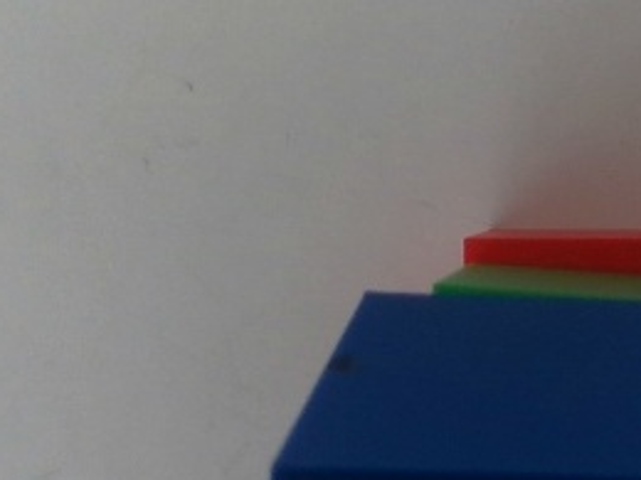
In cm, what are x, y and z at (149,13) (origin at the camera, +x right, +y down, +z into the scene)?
(-3.6, -4.9, 25.4)

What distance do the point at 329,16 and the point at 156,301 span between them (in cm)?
7.4

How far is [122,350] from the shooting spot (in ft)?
0.85

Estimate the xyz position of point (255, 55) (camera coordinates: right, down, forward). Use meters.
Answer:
(-0.014, -0.040, 0.250)

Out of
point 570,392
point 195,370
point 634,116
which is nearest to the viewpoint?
point 570,392

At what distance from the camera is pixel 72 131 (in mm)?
259

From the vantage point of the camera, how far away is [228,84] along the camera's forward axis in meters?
0.25

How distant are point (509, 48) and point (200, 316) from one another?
0.296 ft

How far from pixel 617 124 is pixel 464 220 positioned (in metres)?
0.04

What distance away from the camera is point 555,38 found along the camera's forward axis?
0.24 meters

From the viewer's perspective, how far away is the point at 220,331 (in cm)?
25.5

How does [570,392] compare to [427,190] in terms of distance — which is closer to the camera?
[570,392]

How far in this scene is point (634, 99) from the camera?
0.772ft

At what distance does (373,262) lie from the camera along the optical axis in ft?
0.81

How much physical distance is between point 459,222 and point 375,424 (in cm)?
13.9

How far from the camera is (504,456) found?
3.94 inches

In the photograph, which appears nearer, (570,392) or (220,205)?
(570,392)

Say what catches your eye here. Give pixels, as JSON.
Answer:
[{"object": "green cube", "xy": [612, 286]}]
